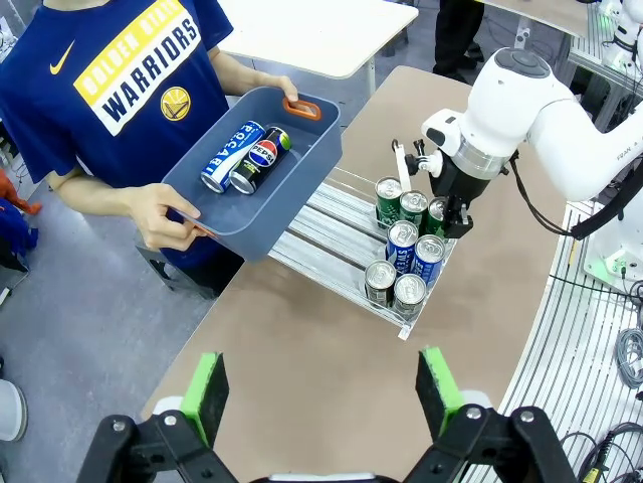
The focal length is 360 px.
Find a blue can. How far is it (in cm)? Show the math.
Pixel: (230, 157)
Endpoints: (208, 188), (256, 121)
Size in the image = √((256 - 208)² + (188 - 121)²) = 82 px
Actual size ≈ 14.3 cm
Depth = focal length · actual size / size in the image = 360 · 14.3 / 82 = 62.8 cm
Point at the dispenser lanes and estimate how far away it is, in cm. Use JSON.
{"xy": [323, 216], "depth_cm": 79.5}
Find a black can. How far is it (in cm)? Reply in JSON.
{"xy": [258, 159], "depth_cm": 56.7}
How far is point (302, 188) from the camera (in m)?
0.553
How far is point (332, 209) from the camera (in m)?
0.799
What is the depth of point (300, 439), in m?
0.593
